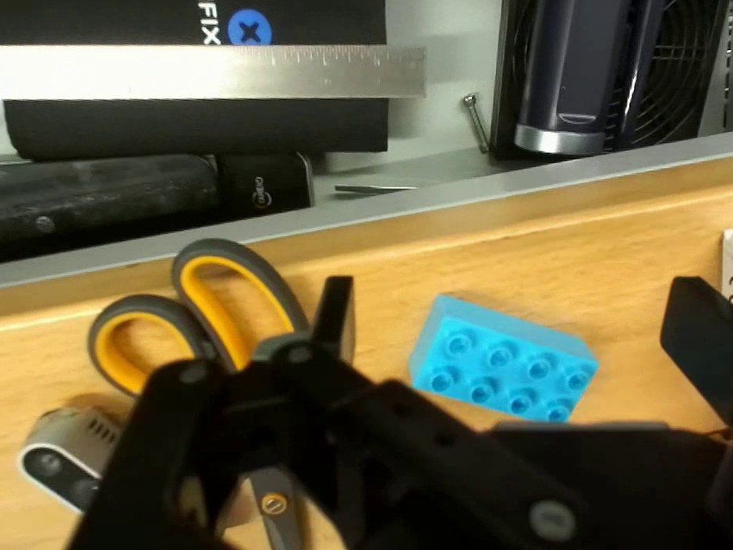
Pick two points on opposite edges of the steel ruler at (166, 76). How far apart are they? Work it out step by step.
Real size ~ 2.5 cm
Endpoints: (166, 46), (166, 99)
Size in pixels = 99 - 46 = 53 px
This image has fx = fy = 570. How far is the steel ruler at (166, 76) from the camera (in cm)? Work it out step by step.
Depth = focal length * real size / size in pixels = 570 * 2.5 / 53 = 26.9 cm
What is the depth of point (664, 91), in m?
0.350
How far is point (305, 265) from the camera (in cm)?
20.9
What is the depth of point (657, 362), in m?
0.245
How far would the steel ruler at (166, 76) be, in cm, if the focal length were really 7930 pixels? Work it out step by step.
Depth = focal length * real size / size in pixels = 7930 * 2.5 / 53 = 374.1 cm
